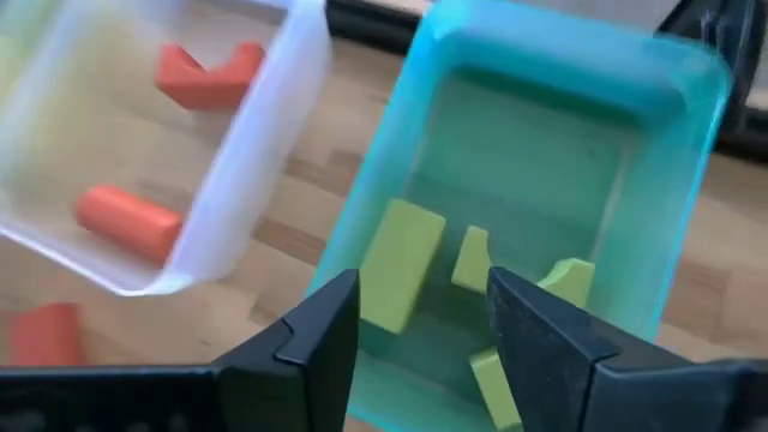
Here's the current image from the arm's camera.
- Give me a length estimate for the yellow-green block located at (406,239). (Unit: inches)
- approx. 2.4 inches
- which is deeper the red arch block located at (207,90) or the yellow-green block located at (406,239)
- the red arch block
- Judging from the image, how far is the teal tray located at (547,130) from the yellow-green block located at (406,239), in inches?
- approx. 4.3 inches
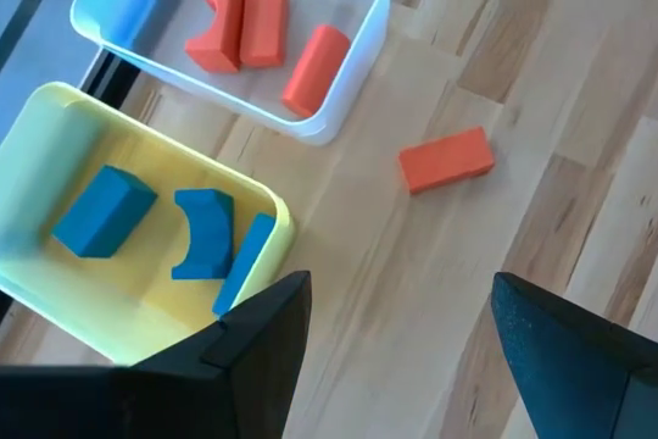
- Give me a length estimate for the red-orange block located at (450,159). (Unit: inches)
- approx. 2.4 inches
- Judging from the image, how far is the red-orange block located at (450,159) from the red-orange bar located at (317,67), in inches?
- approx. 4.3 inches
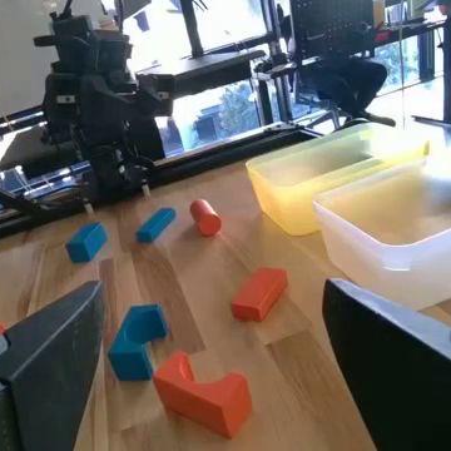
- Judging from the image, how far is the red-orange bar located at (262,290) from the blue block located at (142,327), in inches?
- approx. 4.5 inches
